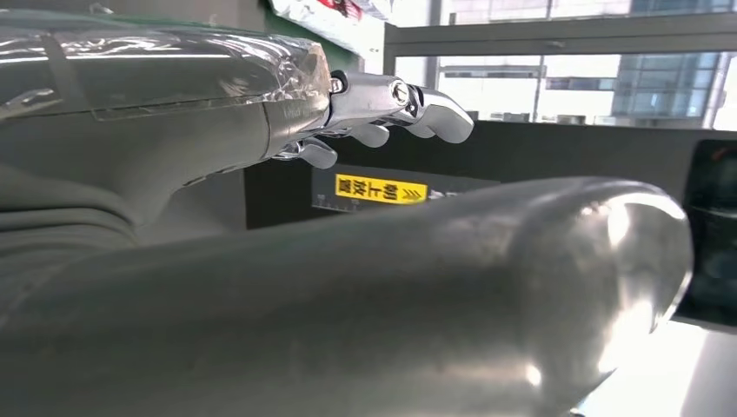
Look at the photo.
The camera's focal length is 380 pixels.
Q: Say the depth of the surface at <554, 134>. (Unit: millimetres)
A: Roughly 274 mm.
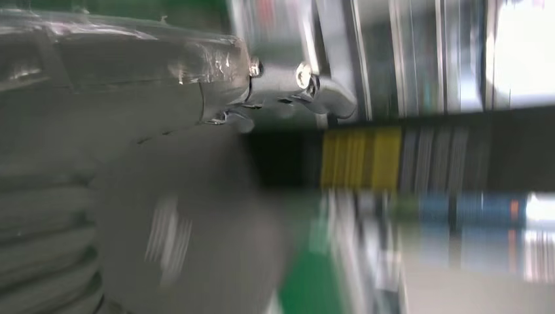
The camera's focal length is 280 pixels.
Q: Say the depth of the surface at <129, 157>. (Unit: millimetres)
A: Roughly 258 mm.
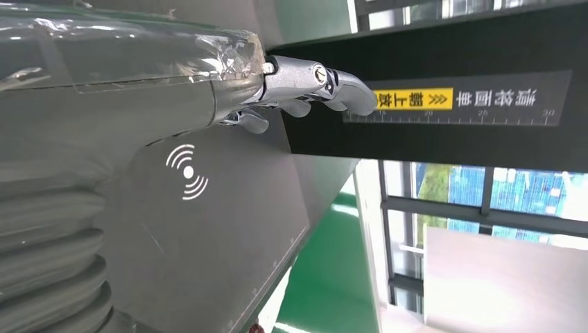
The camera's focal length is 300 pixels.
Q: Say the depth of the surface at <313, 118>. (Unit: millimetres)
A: Roughly 369 mm.
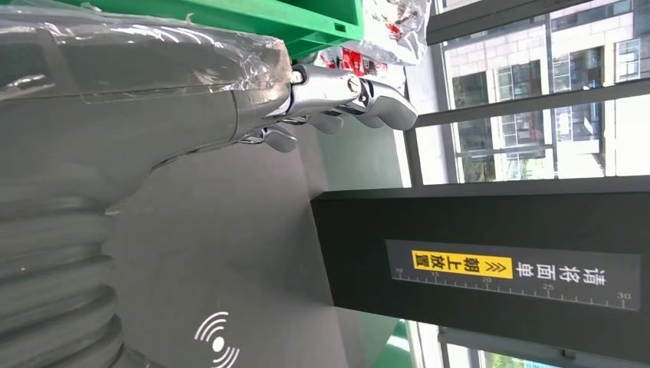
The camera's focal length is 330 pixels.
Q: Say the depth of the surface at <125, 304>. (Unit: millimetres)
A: Roughly 214 mm.
